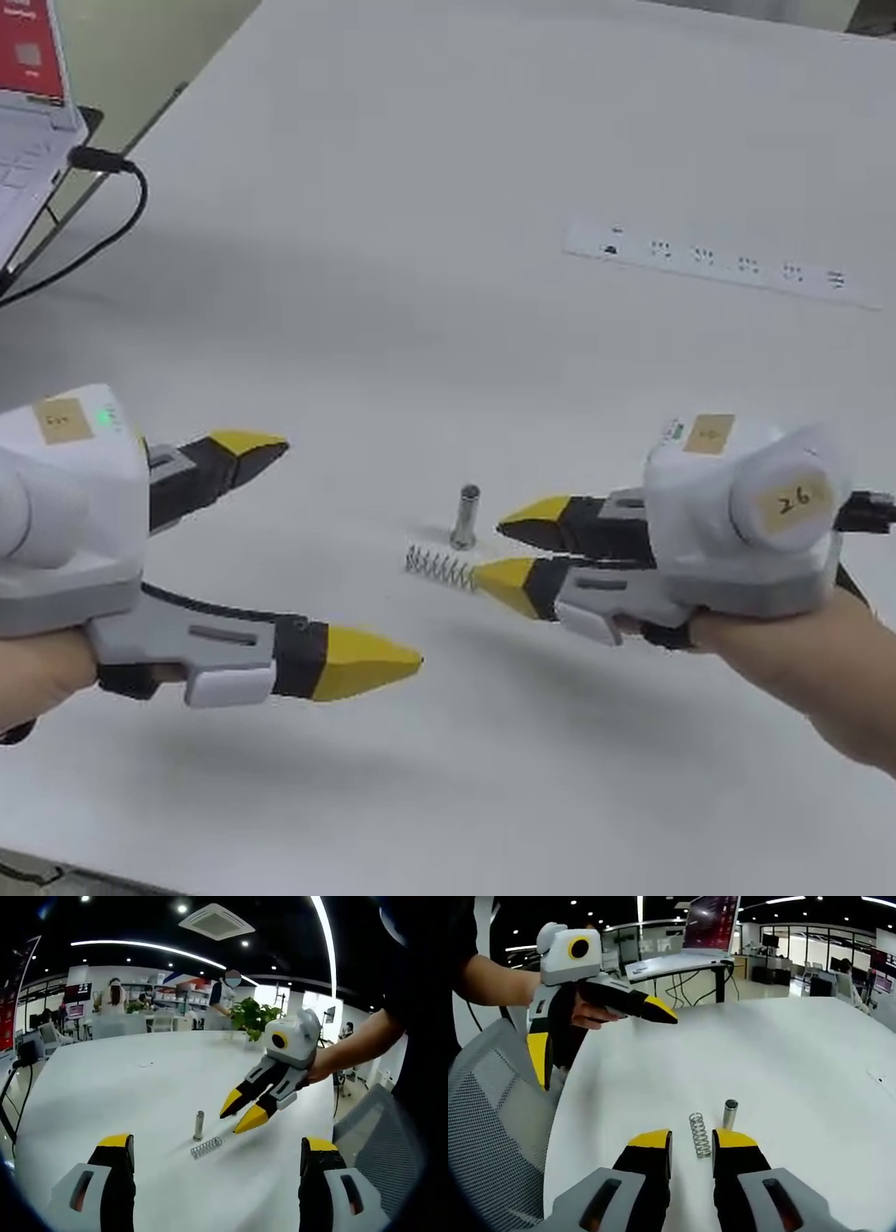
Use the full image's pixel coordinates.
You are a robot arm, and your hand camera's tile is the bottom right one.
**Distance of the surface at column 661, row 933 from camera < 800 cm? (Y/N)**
Y

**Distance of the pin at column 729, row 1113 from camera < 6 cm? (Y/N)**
N

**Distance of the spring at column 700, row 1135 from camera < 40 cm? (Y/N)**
Y

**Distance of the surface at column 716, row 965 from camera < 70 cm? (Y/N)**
Y

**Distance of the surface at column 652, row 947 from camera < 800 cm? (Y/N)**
Y

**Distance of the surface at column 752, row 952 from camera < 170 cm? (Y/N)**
N

